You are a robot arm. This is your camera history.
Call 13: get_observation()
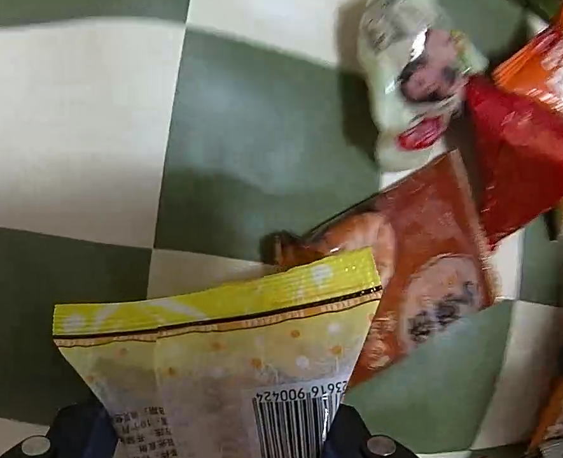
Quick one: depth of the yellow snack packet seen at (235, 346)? Approx. 0.084 m
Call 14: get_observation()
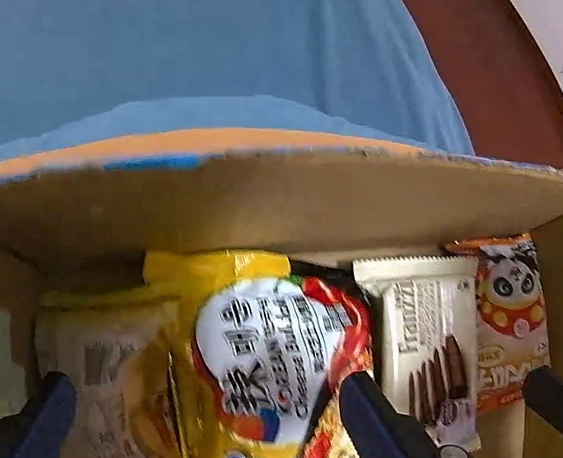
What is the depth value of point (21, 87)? Approx. 0.560 m
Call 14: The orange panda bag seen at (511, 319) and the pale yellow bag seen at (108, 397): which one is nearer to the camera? The pale yellow bag
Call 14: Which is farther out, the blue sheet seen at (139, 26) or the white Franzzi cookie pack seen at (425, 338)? The blue sheet
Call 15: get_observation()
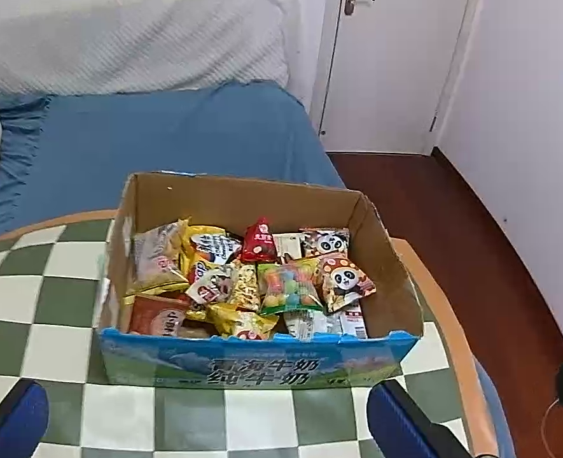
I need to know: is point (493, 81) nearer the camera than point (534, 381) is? No
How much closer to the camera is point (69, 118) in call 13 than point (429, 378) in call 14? 0.092 m
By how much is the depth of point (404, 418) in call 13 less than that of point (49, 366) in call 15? 0.238 m
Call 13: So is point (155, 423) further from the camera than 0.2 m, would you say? No
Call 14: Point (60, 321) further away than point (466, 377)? No
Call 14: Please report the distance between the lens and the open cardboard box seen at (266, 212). Approx. 0.143 m
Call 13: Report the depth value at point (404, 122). Approx. 0.119 m
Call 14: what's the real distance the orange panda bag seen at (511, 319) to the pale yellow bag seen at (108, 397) Approx. 0.238 m
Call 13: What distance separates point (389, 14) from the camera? Approx. 0.117 m
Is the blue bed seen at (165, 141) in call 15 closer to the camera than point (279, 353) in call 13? No
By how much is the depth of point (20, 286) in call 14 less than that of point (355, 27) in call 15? 1.671 m
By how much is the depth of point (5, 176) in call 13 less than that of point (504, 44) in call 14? 1.406 m
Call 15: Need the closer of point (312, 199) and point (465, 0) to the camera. Point (312, 199)
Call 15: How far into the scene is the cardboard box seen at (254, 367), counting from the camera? Approx. 0.379 m
